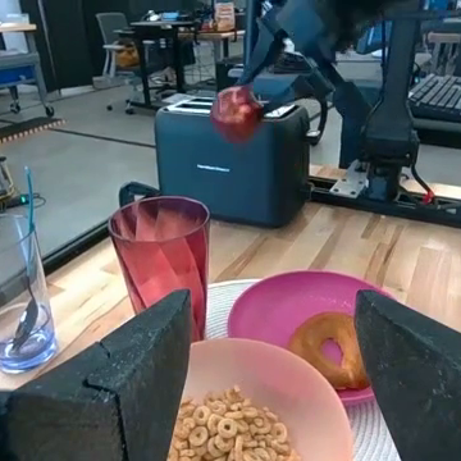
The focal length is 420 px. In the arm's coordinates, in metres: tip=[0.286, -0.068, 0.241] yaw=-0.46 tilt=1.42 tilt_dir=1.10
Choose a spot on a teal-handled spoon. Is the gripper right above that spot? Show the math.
Teal-handled spoon: pixel (26, 261)
Spot straight below the gripper: below the picture
Error right in the picture ≈ -0.204 m
Error up in the picture ≈ 0.240 m
Picture right, in the arm's axes = (cos(yaw), sin(yaw)) = (cos(-0.46), sin(-0.46)) = (0.896, -0.444)
Picture up, in the arm's axes = (-sin(yaw), cos(yaw)) = (0.444, 0.896)
Move = error right × picture right + error up × picture up = -0.204 × (0.896, -0.444) + 0.240 × (0.444, 0.896) = (-0.076, 0.306) m
New position = tip + move = (0.286, -0.068) + (-0.076, 0.306) = (0.210, 0.238) m
Distance to move = √((-0.076)² + 0.306²) = 0.315 m
Lined up (within 0.02 m)? 0.315 ≥ 0.02, so no
